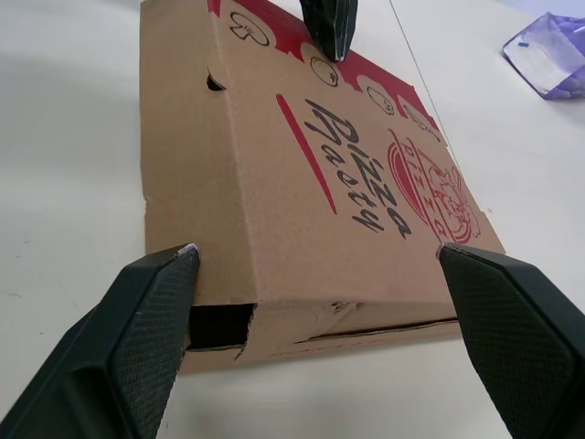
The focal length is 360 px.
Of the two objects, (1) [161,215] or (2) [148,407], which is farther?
(1) [161,215]

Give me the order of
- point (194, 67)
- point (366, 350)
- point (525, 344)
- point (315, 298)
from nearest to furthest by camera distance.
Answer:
point (525, 344), point (315, 298), point (194, 67), point (366, 350)

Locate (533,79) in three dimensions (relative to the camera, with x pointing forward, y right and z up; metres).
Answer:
(0.510, 0.344, 0.203)

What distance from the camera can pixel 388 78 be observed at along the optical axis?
10.66 inches

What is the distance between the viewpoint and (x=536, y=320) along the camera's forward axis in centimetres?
6.3

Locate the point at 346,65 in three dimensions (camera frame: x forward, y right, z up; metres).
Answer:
(0.235, 0.035, 0.102)

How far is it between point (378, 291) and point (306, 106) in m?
0.093

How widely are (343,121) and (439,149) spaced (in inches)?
4.13

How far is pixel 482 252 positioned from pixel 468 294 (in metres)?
0.011

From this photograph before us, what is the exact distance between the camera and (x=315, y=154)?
0.151 meters

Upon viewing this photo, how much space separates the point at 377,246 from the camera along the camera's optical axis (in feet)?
0.468

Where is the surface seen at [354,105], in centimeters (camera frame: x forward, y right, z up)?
(20.9, 3.5, 6.7)

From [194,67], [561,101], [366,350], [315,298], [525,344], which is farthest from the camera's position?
[561,101]

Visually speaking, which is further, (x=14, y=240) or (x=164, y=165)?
(x=14, y=240)

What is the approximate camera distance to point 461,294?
0.093 meters

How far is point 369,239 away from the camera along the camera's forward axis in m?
0.142

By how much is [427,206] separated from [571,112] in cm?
47.3

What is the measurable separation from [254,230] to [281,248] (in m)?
0.010

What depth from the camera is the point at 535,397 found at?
0.064 meters

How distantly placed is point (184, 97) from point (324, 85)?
0.091m

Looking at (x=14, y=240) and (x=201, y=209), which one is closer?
(x=201, y=209)

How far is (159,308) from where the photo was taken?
72 millimetres

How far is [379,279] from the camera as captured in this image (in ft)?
0.428
